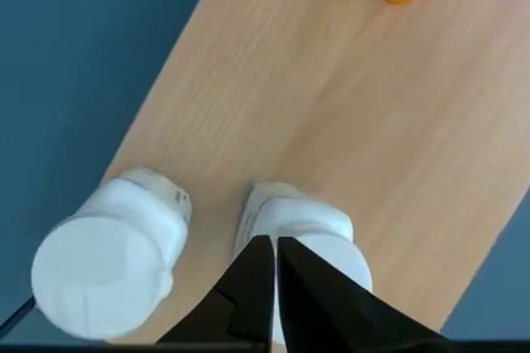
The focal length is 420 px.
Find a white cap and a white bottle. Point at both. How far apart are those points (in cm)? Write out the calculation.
White cap: pixel (101, 278), depth ~ 11.7 cm
White bottle: pixel (108, 253), depth ~ 11.9 cm
Difference in the image plane ~ 0.6 cm
Depth difference = 11.9 - 11.7 = 0.2 cm
Straight-line distance = sqrt(difference in the image plane**2 + depth difference**2) = sqrt(0.6**2 + 0.2**2) = 0.6 cm
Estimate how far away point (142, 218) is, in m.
0.136
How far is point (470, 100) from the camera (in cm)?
20.9
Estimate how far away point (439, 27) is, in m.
0.204
